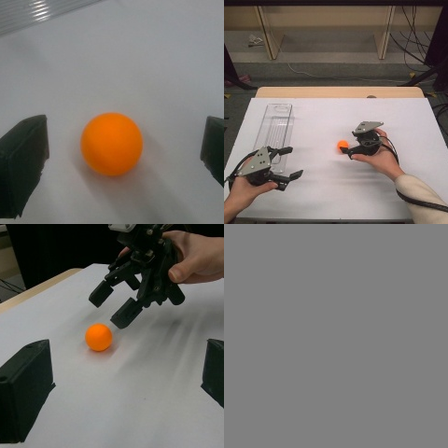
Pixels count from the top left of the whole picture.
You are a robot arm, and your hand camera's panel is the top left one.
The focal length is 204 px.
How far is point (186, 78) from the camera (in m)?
0.197
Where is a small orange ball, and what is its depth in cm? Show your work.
Pixel: (111, 143)
Edge pixels: (111, 112), (111, 175)
Size in pixels = 175 - 112 = 63 px
Actual size ≈ 3.9 cm
Distance from the camera = focal length · actual size / size in pixels = 204 · 3.9 / 63 = 12.6 cm
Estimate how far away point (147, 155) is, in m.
0.152
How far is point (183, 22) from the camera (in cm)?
25.4
